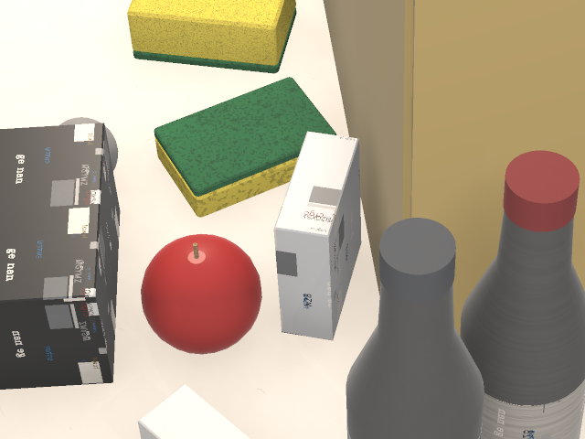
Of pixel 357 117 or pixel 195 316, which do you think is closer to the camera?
pixel 195 316

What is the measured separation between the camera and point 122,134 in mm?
1021

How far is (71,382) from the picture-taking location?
887mm

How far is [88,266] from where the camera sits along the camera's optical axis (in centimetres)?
84.8

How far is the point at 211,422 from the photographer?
82.2 centimetres

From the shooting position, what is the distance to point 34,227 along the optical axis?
2.849ft

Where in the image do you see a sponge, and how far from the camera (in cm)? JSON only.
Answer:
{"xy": [239, 145], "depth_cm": 97.4}

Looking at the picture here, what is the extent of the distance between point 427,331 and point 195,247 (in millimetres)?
233

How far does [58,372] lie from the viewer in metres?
0.880

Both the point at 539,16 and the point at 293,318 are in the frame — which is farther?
the point at 293,318

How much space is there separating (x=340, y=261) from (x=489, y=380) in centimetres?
18.1

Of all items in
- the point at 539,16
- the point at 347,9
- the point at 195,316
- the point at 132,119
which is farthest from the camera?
the point at 132,119

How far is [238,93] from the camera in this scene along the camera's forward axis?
104.2cm

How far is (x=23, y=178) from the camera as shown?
2.931ft

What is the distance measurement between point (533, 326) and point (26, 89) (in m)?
0.468

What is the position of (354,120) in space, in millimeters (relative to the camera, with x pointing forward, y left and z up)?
(962, -36, 59)

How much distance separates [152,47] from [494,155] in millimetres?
383

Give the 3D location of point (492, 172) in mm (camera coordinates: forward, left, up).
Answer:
(738, -90, 21)
